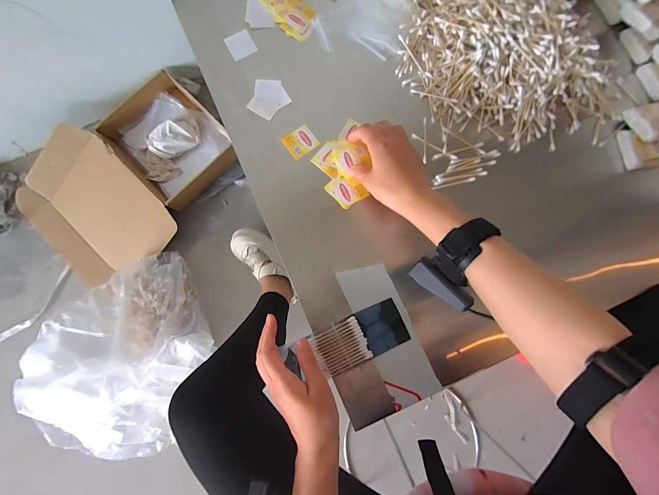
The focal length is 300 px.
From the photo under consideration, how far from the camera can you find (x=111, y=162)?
2.765 ft

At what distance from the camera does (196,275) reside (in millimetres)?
875

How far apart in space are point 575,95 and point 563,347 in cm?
40.1

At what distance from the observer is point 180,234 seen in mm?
868

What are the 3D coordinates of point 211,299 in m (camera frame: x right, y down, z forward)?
(-0.345, 0.152, 0.885)

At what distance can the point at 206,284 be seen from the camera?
0.88 meters

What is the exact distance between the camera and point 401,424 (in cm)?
82.3

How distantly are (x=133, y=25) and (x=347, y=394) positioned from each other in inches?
44.87

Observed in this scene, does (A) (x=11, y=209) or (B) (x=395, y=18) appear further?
(A) (x=11, y=209)

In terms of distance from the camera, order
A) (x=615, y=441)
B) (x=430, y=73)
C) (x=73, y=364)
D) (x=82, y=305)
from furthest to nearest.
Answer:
(x=82, y=305)
(x=73, y=364)
(x=430, y=73)
(x=615, y=441)

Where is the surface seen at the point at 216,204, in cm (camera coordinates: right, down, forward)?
(-33.7, -12.7, 90.1)

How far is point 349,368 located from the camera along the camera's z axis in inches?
15.39

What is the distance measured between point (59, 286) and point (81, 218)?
0.663 feet

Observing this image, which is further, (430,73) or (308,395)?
(430,73)

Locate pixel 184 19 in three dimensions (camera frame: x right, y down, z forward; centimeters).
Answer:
(-22.0, -34.7, 45.8)

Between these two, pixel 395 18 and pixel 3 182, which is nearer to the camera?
pixel 395 18

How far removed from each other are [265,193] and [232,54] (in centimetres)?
22.2

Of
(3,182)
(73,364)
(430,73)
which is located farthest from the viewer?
(3,182)

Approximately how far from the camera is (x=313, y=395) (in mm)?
323

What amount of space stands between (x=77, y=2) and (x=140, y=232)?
59.2cm

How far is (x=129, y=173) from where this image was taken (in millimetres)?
846

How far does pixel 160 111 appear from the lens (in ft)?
2.99

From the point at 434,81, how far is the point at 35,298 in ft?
3.81
